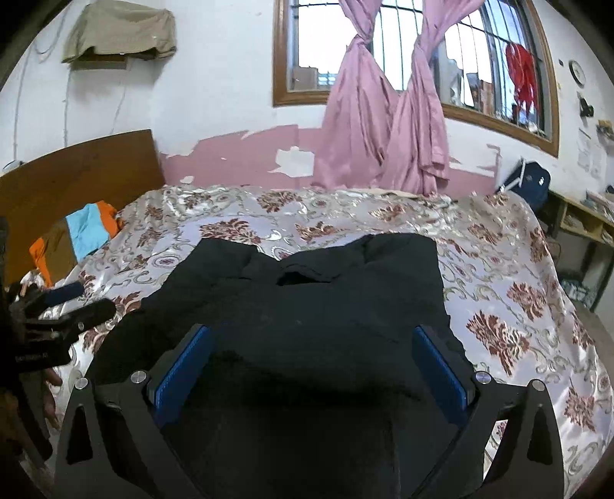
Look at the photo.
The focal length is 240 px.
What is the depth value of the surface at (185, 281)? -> About 14.4 in.
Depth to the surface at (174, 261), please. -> Depth: 18.5 in.
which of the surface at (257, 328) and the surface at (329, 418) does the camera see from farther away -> That would be the surface at (257, 328).
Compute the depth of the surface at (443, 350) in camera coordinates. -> Estimated at 3.3 in.
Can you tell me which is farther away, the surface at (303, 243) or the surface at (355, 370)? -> The farther one is the surface at (303, 243).
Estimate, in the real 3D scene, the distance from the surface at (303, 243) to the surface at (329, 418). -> They're about 21.2 in apart.
